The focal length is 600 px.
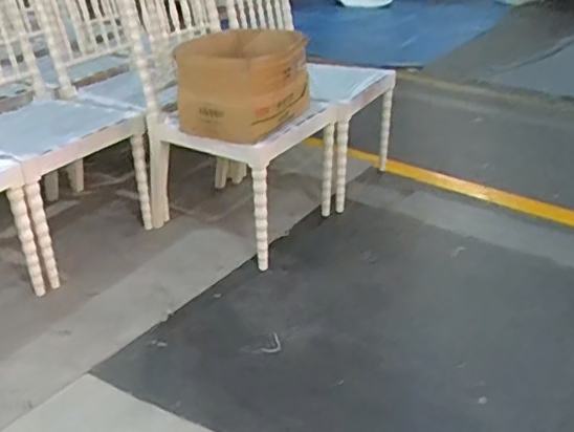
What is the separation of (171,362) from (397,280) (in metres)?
0.87

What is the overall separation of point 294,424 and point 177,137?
38.34 inches

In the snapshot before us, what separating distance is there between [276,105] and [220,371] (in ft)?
2.50

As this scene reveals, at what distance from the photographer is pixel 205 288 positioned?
5.847 feet

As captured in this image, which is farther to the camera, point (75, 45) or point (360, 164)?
point (360, 164)

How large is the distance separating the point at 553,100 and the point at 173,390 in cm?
147.6

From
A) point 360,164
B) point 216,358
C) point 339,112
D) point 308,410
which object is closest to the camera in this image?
point 308,410

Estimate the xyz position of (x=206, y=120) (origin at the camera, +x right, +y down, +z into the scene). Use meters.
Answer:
(-0.228, -0.273, 1.695)

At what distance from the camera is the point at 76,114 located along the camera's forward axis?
195.9 centimetres

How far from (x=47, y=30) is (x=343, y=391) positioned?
159.5 centimetres

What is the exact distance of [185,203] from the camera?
7.017ft

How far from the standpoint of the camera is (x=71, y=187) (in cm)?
235.0

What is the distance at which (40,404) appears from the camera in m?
1.43

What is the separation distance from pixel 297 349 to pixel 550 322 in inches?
33.04

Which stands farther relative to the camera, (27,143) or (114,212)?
(114,212)

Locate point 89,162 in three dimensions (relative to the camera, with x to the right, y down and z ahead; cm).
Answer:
(-81.0, -22.1, 244.2)

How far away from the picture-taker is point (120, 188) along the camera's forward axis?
2405mm

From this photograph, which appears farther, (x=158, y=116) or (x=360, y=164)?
(x=360, y=164)

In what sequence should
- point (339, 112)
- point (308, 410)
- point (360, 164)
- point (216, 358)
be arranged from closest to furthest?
point (308, 410), point (216, 358), point (339, 112), point (360, 164)

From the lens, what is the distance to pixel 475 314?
1.94m

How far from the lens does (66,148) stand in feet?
5.62

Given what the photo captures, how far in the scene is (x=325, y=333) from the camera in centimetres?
179.4

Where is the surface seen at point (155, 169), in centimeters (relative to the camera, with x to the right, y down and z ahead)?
(-44.6, -15.8, 202.0)
